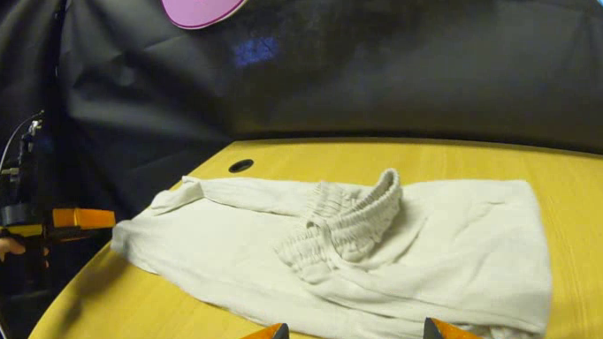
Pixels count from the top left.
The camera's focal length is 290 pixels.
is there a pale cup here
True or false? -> False.
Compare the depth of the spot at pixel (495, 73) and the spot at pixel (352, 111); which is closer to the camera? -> The spot at pixel (495, 73).
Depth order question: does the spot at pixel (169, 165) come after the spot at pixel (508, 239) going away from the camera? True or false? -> True.
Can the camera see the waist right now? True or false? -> True.
